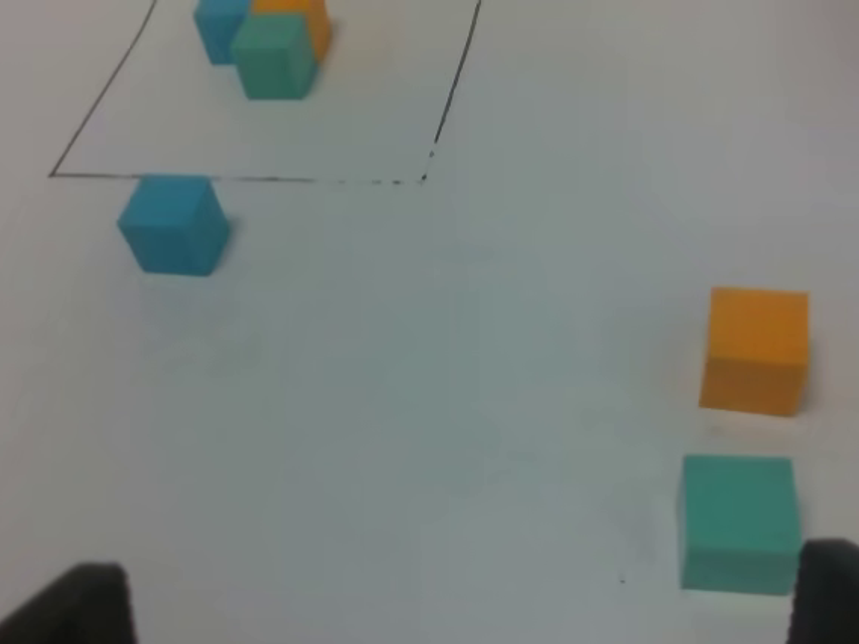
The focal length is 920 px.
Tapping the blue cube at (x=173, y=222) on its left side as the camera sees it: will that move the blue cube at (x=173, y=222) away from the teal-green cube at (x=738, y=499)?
No.
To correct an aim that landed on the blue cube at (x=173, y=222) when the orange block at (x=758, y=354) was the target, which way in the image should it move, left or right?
Right.
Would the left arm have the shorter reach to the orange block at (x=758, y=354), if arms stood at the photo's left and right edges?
No.
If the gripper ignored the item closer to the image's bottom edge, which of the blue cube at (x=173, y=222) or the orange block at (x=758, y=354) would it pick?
The blue cube.
